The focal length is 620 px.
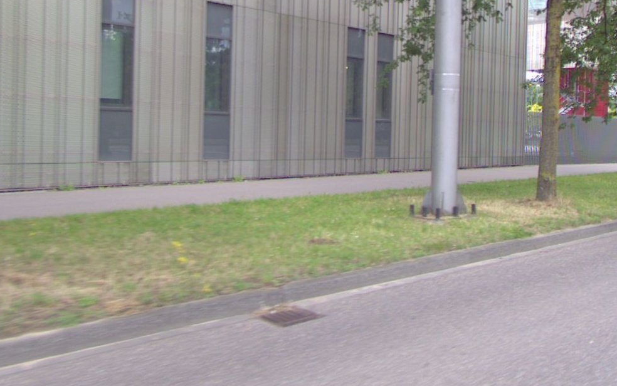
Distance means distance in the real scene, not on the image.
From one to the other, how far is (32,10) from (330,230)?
25.1 feet

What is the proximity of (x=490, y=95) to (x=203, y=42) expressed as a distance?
448 inches

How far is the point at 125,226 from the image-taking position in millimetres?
8611

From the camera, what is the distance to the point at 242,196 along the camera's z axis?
40.4ft

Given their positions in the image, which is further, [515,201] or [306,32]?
[306,32]

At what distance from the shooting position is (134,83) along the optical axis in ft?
43.9

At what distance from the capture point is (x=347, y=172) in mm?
17978

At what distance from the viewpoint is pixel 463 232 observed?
8585mm

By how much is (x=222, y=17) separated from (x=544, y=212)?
8524 millimetres

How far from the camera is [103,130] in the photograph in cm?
1305

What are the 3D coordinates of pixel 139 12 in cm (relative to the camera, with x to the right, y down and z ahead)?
(-372, -380, 1328)

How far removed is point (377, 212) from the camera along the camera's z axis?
10.4m

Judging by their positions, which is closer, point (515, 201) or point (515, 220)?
point (515, 220)

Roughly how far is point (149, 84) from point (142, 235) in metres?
6.55

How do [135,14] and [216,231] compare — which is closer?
[216,231]

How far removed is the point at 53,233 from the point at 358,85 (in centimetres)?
1203

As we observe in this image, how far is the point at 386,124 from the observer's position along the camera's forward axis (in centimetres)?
1909

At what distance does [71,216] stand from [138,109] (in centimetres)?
493

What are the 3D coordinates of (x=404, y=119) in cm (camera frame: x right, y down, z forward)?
(302, -223, 1951)

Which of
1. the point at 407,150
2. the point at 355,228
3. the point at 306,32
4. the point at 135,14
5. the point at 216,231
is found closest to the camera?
the point at 216,231

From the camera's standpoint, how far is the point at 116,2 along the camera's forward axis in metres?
13.0

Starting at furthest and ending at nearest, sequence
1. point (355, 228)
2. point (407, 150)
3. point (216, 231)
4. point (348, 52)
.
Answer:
point (407, 150) → point (348, 52) → point (355, 228) → point (216, 231)

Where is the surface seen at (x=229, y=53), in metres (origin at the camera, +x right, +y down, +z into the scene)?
(-1.95, -3.31, 15.07)
